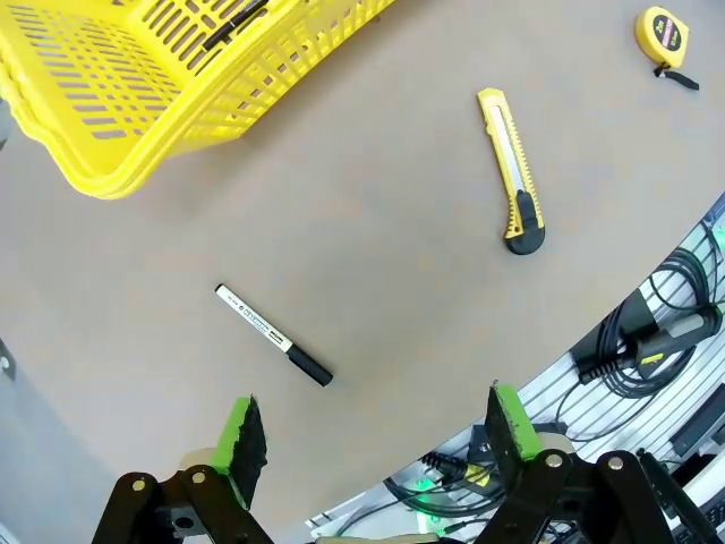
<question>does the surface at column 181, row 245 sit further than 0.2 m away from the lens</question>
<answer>Yes</answer>
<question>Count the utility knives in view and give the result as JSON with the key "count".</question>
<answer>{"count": 1}</answer>
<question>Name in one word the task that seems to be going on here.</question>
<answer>Tidying</answer>
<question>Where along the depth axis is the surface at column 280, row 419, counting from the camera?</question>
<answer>About 0.400 m</answer>
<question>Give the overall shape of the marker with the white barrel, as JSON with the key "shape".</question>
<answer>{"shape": "cylindrical"}</answer>
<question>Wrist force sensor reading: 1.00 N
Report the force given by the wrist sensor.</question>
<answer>1.00 N</answer>
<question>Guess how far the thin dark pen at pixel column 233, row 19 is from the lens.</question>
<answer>About 0.296 m</answer>
